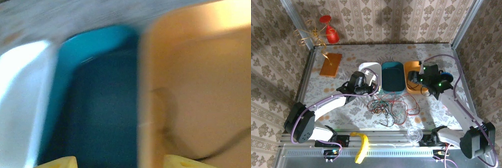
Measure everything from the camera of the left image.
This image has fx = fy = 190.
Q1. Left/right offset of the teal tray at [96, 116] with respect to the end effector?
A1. 34 mm left.

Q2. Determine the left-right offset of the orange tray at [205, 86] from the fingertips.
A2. 124 mm right.

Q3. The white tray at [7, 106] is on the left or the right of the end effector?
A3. Left.

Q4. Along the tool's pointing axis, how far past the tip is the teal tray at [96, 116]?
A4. 207 mm.

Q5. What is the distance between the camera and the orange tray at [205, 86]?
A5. 270 mm.

